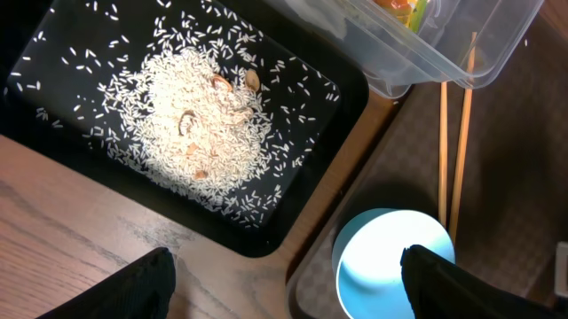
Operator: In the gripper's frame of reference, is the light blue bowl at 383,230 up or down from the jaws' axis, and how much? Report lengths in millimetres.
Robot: Down: 124 millimeters.
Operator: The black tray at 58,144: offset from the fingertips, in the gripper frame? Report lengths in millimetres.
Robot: Left: 188 millimeters, down: 21 millimeters, forward: 146 millimeters.
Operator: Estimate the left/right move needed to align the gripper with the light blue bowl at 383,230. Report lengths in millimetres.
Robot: Right: 101 millimeters.
